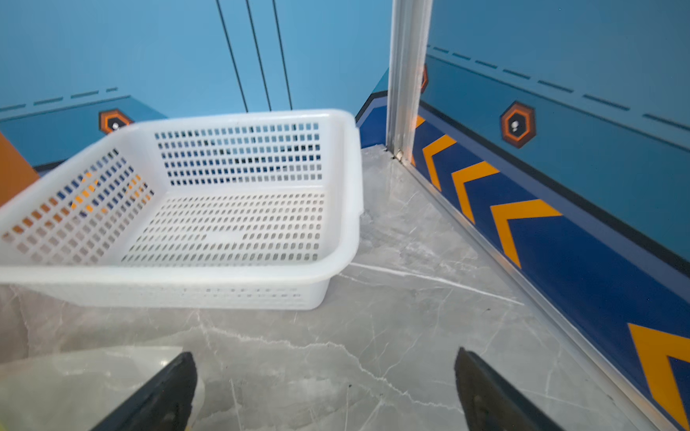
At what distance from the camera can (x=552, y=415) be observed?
205 mm

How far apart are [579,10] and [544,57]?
0.038 meters

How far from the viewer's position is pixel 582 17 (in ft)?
0.766

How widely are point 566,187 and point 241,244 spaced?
1.180ft

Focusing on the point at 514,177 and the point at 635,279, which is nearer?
the point at 635,279

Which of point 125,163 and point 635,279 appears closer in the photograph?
point 635,279

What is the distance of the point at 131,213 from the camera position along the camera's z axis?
1.156 feet

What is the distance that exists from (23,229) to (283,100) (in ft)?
1.152

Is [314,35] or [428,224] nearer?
[428,224]

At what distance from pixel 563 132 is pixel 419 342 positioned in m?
0.230

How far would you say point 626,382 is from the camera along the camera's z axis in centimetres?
24.4

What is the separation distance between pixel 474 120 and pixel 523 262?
0.594ft

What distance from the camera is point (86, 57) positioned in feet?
1.035

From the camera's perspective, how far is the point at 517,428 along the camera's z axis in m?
0.069

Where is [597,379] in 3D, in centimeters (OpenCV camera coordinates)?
(19.9, 12.2, 22.4)

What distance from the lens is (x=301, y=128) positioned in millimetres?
373

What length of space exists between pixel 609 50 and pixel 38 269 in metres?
0.463

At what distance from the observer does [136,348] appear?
0.797ft

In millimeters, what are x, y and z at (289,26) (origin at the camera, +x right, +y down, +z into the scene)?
(-82, -256, 379)

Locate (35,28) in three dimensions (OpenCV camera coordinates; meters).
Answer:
(-0.365, -0.206, 0.285)

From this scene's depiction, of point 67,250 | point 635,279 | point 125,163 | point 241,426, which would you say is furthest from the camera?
point 125,163

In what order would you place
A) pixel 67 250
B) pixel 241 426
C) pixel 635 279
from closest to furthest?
1. pixel 241 426
2. pixel 635 279
3. pixel 67 250

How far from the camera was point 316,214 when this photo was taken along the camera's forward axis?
0.363 m
